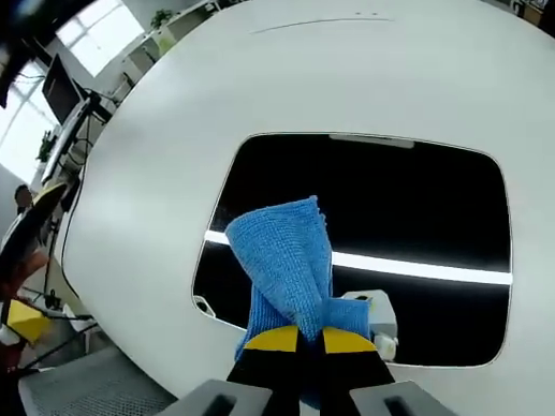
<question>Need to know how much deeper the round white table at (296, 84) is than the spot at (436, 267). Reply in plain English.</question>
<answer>The round white table at (296, 84) is 0.125 m farther back.</answer>
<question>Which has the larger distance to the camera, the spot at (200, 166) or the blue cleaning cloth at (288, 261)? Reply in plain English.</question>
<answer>That would be the spot at (200, 166).</answer>
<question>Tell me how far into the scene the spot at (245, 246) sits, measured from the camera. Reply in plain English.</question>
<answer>About 0.122 m from the camera.</answer>
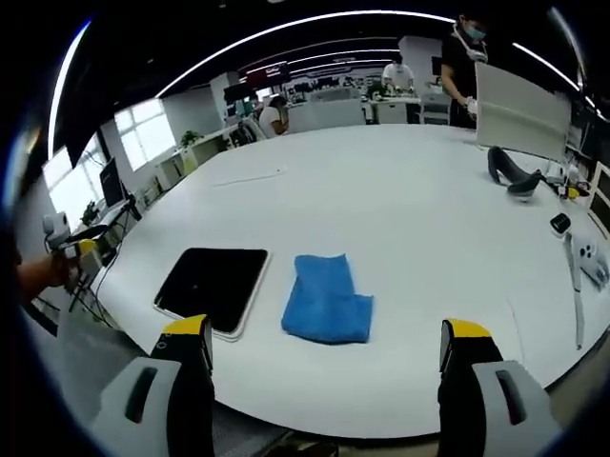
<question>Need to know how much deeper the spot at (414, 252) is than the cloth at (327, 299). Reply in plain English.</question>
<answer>The spot at (414, 252) is 0.043 m farther back.</answer>
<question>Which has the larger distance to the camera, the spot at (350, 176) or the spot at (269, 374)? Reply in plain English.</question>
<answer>That would be the spot at (350, 176).</answer>
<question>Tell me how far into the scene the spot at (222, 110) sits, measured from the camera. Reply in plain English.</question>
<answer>About 4.496 m from the camera.</answer>
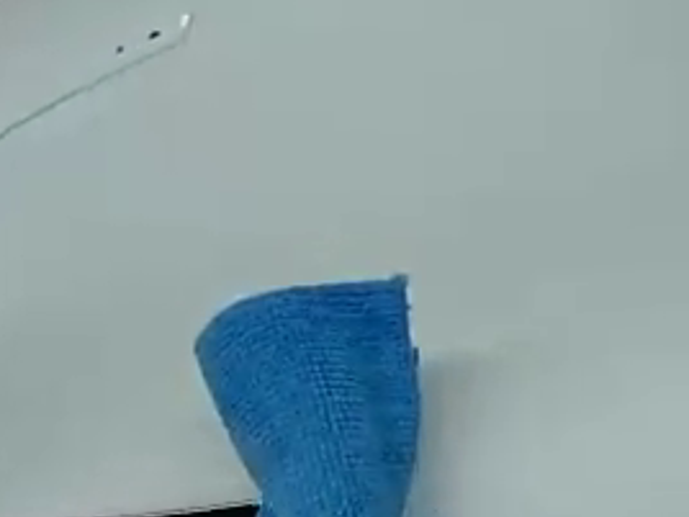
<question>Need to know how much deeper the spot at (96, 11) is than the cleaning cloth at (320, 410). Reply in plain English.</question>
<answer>The spot at (96, 11) is 0.302 m farther back.</answer>
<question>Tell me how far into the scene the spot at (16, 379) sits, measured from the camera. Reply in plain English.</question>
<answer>About 0.214 m from the camera.</answer>
